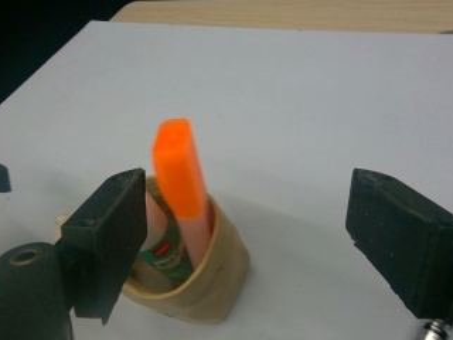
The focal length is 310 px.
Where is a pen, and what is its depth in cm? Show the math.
Pixel: (180, 182)
Endpoints: (164, 198), (204, 188)
Span in pixels = √((204 - 164)² + (198 - 188)²) = 41 px
Real span ≈ 1.8 cm
Depth = focal length × real span / span in pixels = 310 × 1.8 / 41 = 13.6 cm
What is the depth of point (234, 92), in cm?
32.0
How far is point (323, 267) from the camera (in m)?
0.197
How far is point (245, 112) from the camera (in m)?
0.299
